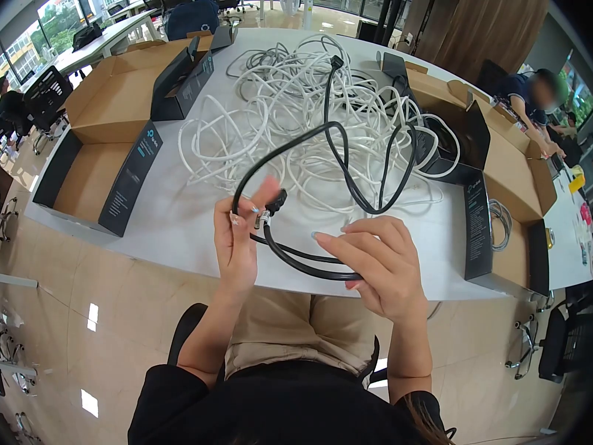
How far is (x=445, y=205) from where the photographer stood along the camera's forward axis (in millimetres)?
421

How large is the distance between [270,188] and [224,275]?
190 millimetres

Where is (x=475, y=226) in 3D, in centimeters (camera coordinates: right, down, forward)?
(37.7, 0.9, 36.8)

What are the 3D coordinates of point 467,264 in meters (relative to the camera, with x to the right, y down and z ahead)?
(0.355, 0.087, 0.366)

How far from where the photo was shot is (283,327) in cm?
46.9

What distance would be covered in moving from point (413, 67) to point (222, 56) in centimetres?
69.9

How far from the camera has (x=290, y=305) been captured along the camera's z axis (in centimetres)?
51.2

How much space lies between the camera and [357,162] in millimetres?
433

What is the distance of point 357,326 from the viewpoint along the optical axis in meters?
0.505

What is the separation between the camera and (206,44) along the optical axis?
0.444 m

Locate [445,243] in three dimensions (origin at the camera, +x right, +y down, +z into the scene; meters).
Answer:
(0.303, 0.042, 0.390)

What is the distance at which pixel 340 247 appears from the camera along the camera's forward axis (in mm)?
169

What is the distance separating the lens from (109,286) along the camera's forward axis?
1012 millimetres

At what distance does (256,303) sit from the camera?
51.4 centimetres
